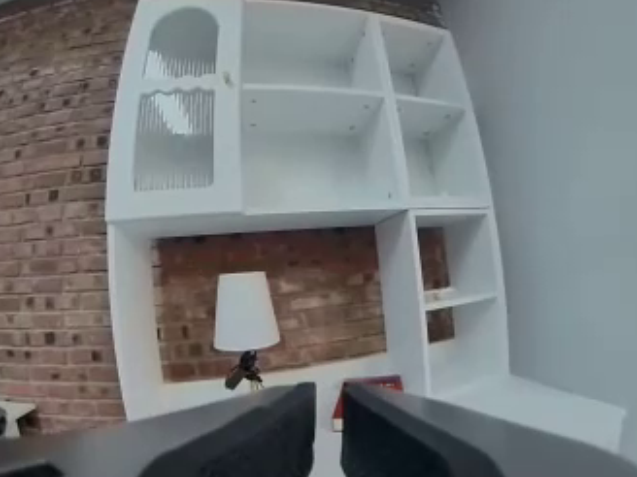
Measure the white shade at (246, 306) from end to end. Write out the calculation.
Physical size ≈ 17.3 cm
Edge pixels: (246, 274), (246, 349)
Size in the image = 349 - 274 = 75 px
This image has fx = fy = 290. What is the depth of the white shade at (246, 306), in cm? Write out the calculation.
Depth = focal length · physical size / size in the image = 290 · 17.3 / 75 = 66.9 cm
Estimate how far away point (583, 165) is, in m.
0.761
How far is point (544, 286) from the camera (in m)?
0.926
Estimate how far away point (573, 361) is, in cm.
78.8
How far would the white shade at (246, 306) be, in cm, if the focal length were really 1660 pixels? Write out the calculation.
Depth = focal length · physical size / size in the image = 1660 · 17.3 / 75 = 382.9 cm
